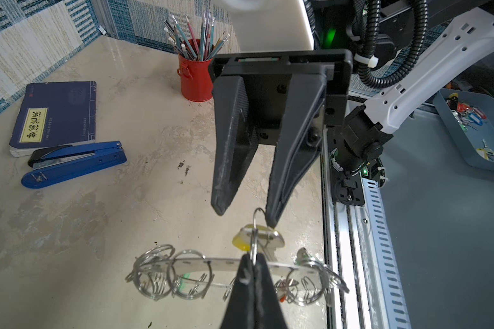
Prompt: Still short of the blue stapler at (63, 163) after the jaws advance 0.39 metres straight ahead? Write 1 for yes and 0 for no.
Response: 0

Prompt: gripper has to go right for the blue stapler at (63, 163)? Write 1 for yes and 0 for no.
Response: 0

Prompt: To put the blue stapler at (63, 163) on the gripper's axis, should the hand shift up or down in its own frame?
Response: down

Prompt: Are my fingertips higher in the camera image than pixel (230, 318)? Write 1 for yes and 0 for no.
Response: 1

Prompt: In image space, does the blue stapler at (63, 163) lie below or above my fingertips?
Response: above

